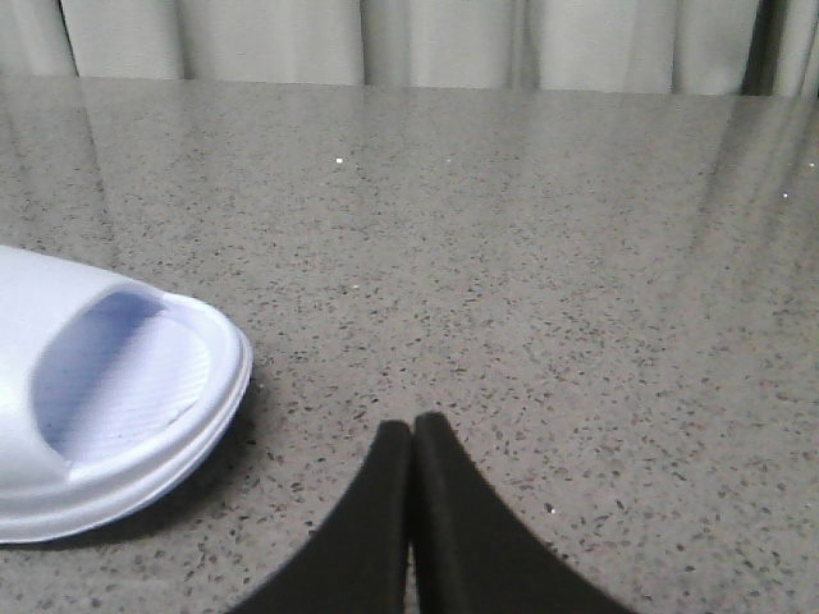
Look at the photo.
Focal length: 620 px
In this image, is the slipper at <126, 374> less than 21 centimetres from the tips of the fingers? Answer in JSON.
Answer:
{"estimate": true}
